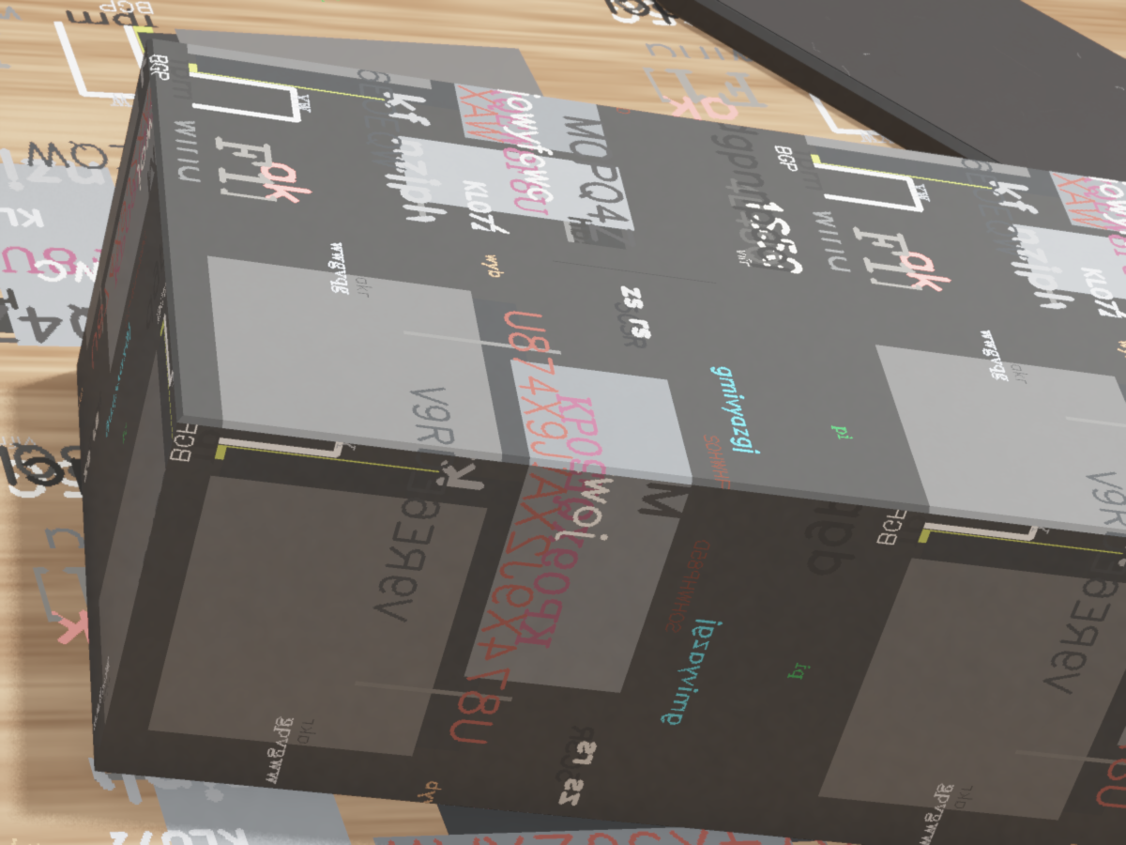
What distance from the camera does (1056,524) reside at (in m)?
0.536

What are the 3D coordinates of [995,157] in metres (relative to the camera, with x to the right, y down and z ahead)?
(0.088, -0.054, 0.743)

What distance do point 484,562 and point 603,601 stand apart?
0.78 inches

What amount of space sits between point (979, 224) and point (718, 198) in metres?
0.046

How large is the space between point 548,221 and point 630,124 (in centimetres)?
3.7

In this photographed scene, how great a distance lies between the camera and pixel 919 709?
554 millimetres

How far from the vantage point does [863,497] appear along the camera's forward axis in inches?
20.81

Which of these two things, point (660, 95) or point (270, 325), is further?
point (660, 95)

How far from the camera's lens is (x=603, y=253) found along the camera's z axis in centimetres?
56.4

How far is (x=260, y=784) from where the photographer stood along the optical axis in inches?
21.49

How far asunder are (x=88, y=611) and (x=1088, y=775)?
15.8 cm

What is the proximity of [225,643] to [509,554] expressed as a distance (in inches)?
1.71

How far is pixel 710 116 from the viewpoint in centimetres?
74.4

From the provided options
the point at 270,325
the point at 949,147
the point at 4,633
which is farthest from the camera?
the point at 949,147

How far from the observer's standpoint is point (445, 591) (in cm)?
52.8

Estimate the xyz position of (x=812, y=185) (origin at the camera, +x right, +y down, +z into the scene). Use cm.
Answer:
(4.1, -3.9, 59.7)

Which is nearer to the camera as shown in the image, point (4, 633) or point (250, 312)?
point (250, 312)

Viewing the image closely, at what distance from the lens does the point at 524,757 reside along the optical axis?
21.64 inches

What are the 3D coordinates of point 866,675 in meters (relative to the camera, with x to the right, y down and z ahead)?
(0.046, 0.038, 0.549)

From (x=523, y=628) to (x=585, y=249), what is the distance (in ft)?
0.213

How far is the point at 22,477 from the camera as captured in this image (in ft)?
1.945

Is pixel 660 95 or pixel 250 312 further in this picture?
pixel 660 95

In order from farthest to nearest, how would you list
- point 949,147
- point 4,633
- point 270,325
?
point 949,147, point 4,633, point 270,325
